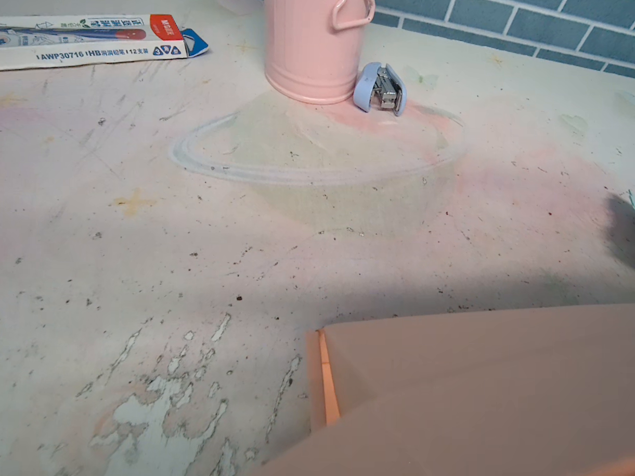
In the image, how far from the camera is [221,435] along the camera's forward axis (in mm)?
174

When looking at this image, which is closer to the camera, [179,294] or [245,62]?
[179,294]

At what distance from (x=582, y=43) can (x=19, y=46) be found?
2.211 ft

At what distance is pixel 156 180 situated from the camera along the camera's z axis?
26.9cm

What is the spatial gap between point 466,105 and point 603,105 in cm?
22.5

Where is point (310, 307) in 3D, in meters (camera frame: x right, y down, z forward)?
(-0.003, 0.041, 0.217)

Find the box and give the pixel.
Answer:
(534, 399)

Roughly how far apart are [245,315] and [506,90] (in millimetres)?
409

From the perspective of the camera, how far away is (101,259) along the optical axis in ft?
0.749

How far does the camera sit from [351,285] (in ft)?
0.749

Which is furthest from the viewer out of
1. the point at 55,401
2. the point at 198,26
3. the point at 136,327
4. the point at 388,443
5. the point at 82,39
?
the point at 198,26

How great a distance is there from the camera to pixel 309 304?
0.218 metres

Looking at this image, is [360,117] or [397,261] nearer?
[397,261]

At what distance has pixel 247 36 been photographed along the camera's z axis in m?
0.407

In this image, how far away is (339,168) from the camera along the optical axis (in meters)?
0.295

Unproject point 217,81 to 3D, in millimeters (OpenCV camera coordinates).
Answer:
(-88, -134, 350)

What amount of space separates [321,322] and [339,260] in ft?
0.147

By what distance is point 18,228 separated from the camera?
237 mm
